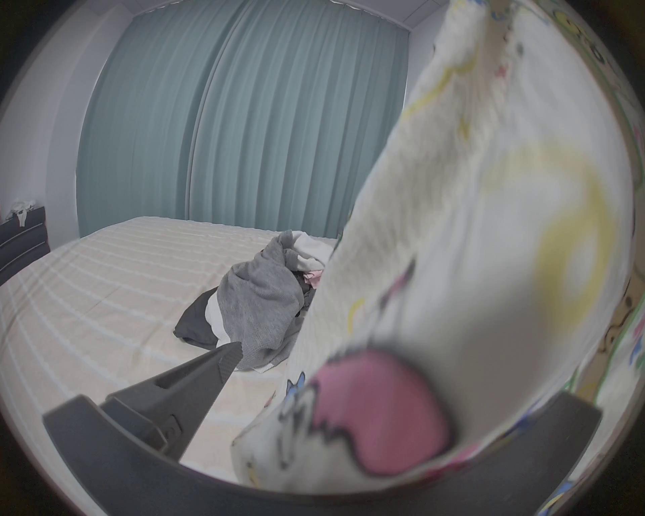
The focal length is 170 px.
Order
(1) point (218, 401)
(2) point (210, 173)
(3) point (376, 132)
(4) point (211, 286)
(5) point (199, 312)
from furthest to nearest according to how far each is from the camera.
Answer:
(3) point (376, 132), (2) point (210, 173), (4) point (211, 286), (5) point (199, 312), (1) point (218, 401)

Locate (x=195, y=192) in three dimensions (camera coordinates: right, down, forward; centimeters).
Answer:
(-102.5, -52.9, 116.4)

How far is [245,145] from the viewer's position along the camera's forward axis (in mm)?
1135

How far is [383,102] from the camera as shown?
1214mm

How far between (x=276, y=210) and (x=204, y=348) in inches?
50.24

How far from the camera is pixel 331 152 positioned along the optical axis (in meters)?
1.309

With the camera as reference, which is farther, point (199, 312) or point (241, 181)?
point (241, 181)

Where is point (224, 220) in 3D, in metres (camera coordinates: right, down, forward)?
(-0.811, -0.312, 1.316)

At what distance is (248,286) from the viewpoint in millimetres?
323

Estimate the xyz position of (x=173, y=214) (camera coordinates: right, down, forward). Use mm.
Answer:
(-1255, -364, 1164)

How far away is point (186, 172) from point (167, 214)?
405 mm

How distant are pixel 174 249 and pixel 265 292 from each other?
0.572m

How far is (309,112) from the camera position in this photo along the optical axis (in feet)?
3.756

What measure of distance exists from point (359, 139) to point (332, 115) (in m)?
0.319

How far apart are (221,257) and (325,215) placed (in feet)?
3.465

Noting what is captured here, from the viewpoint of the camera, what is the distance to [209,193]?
120.2 cm

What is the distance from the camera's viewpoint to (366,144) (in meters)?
1.365

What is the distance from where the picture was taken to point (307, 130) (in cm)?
119.7

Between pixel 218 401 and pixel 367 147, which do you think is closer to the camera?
pixel 218 401

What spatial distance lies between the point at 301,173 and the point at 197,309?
1296mm

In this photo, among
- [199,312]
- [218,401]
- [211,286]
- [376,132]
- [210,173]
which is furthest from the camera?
[376,132]

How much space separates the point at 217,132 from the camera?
103.9 centimetres
